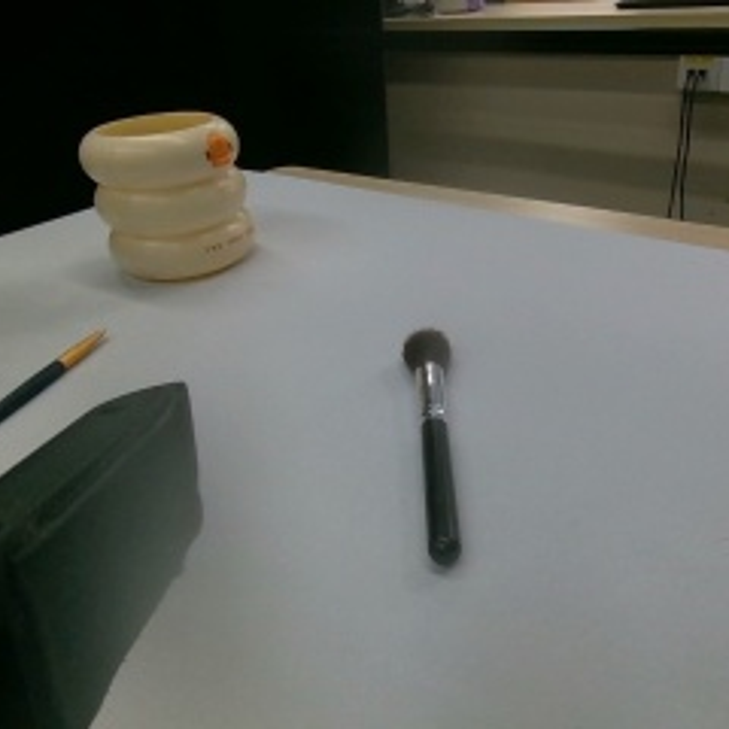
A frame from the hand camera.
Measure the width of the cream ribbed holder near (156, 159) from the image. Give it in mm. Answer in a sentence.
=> A gripper closing on the cream ribbed holder near (156, 159) needs an opening of about 100 millimetres.
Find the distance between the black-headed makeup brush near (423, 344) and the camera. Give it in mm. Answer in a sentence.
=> In camera coordinates, the black-headed makeup brush near (423, 344) has a depth of 334 millimetres.
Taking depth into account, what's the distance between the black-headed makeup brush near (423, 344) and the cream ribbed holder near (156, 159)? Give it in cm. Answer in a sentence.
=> The segment joining the black-headed makeup brush near (423, 344) and the cream ribbed holder near (156, 159) has a length of 22.2 centimetres.
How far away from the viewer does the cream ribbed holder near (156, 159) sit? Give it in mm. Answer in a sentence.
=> The camera sees the cream ribbed holder near (156, 159) at a depth of 413 millimetres.
